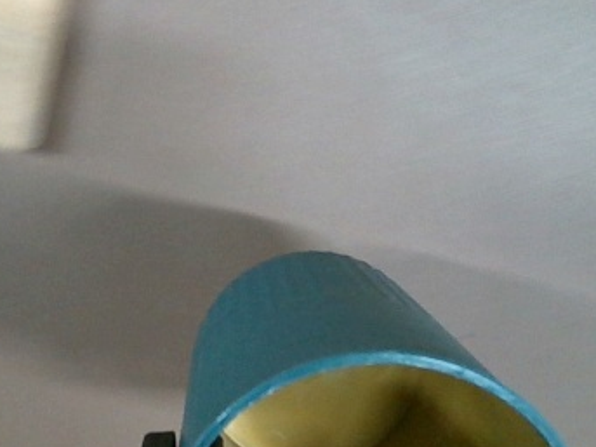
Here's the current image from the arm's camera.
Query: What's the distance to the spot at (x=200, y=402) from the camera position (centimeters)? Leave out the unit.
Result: 13.6
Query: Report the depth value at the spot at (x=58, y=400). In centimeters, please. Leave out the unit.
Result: 26.9
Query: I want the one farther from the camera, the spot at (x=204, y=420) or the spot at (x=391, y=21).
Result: spot at (x=391, y=21)
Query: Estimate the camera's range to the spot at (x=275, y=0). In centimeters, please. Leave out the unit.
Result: 23.9
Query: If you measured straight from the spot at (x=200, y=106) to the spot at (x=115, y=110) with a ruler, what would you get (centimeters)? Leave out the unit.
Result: 3.2
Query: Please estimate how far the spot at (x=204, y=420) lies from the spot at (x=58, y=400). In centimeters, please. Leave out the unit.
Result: 16.8
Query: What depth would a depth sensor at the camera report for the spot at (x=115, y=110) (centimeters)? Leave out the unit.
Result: 24.3
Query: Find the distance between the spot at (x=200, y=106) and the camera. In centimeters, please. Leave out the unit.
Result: 24.6
